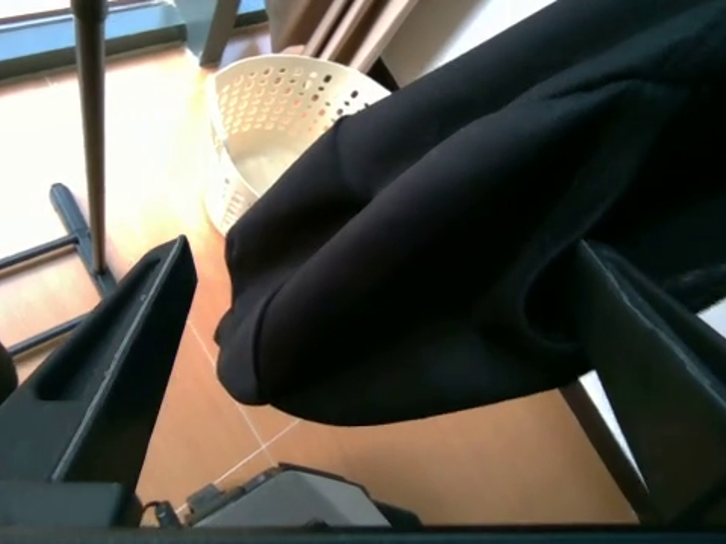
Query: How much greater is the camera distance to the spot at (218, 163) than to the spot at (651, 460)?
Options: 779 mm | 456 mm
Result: 779 mm
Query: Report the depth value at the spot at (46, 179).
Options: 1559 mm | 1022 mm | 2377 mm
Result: 1022 mm
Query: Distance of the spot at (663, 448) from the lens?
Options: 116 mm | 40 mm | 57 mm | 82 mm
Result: 116 mm
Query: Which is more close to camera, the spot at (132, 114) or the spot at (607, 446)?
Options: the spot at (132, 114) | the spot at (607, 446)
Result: the spot at (132, 114)
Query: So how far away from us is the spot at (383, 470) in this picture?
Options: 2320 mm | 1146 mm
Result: 1146 mm
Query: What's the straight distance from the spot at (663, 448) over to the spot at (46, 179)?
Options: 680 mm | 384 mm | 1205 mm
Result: 1205 mm
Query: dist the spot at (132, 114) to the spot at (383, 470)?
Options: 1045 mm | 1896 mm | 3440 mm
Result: 1045 mm
